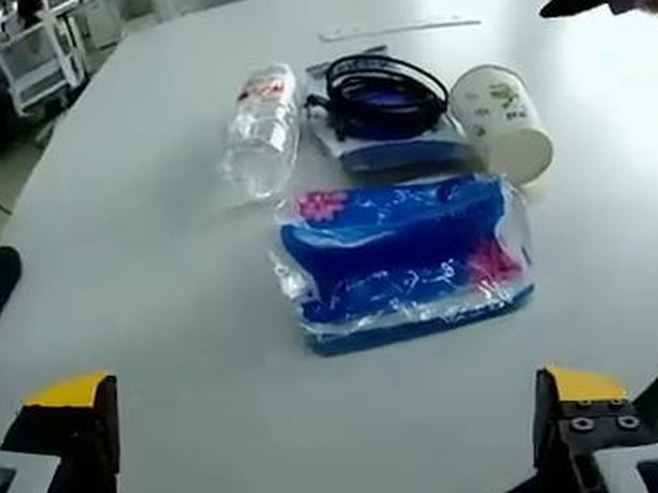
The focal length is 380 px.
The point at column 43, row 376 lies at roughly 18.2 centimetres from the camera.
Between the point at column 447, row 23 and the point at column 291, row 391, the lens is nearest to the point at column 291, row 391.
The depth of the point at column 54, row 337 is 20.3 centimetres.
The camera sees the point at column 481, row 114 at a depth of 24.5 centimetres.
